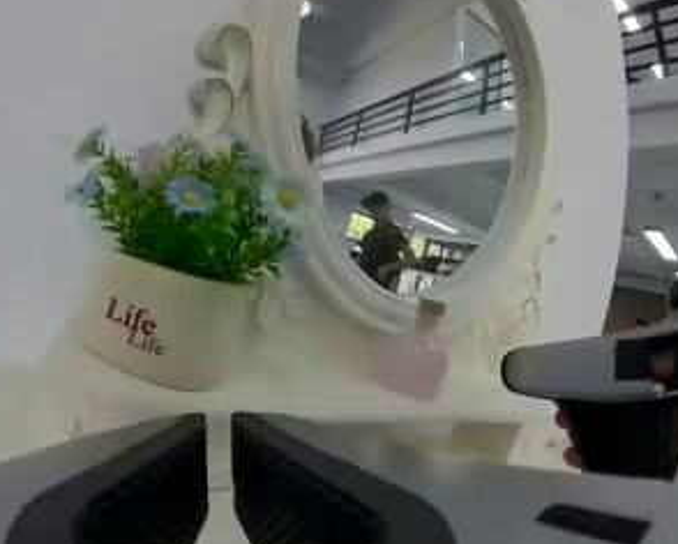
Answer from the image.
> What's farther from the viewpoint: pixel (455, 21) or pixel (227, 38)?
Pixel (455, 21)
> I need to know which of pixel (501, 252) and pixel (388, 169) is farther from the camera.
Pixel (501, 252)
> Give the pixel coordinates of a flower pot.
(169, 330)
